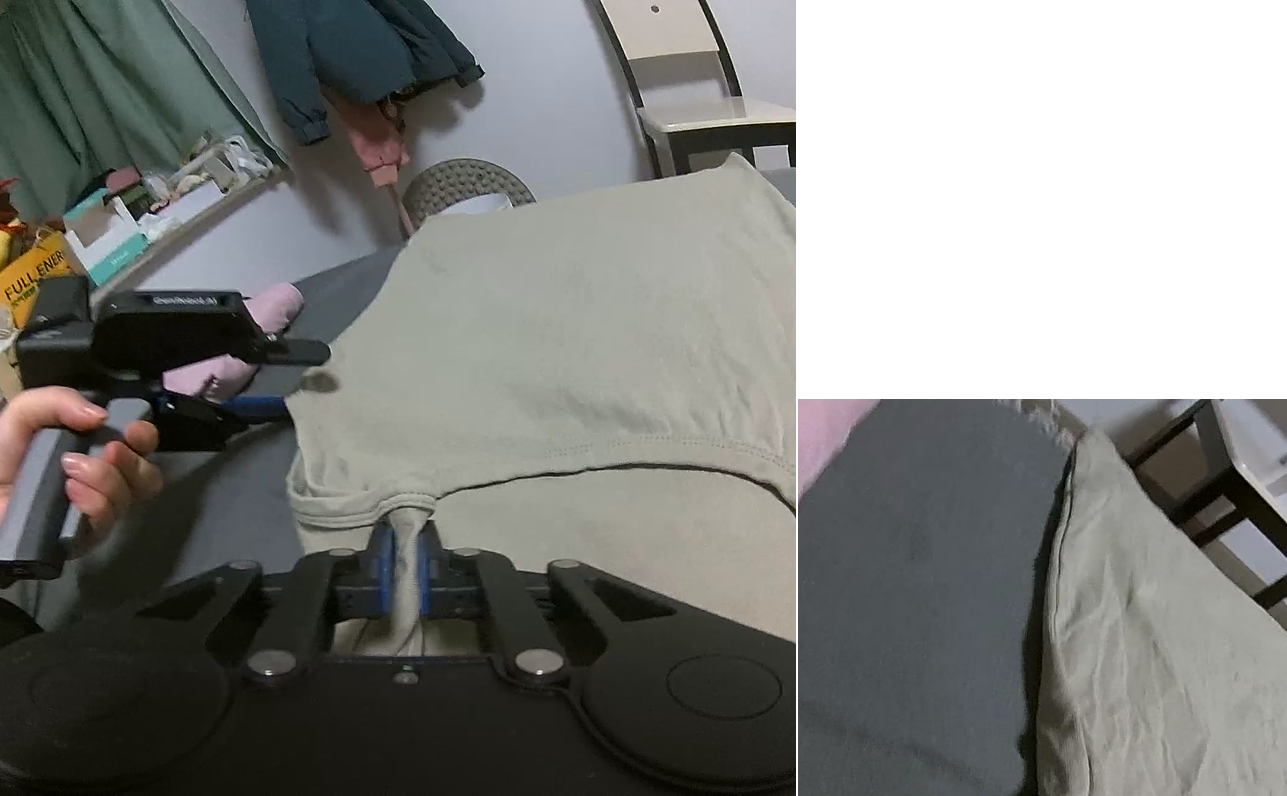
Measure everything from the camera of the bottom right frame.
<question>What's the z-distance of the olive shirt at [1184, 693] from the camera (centimeters)? Tell me briefly.</question>
<answer>I'd say 25.9 cm.</answer>
<question>What's the camera depth reading for pixel [1023, 542] (centimeters)? Tell me briefly.</question>
<answer>The depth is 25.5 cm.</answer>
<question>How far off is pixel [1055, 477] from whoever took this picture (centimeters)? Tell me briefly.</question>
<answer>Roughly 30.5 cm.</answer>
<question>Camera-to-pixel [801, 770] range (centimeters)? Tell me briefly.</question>
<answer>13.4 cm.</answer>
<question>Depth-wise, which is further back, pixel [967, 723] or pixel [1066, 603]? Tell me briefly.</question>
<answer>Pixel [1066, 603] is more distant.</answer>
<question>What's the camera's distance to pixel [862, 702] (centimeters)? Tell me briefly.</question>
<answer>Roughly 15.9 cm from the viewpoint.</answer>
<question>Would you say pixel [884, 526] lies more than 9 cm from where the camera is? Yes or no?</question>
<answer>Yes</answer>
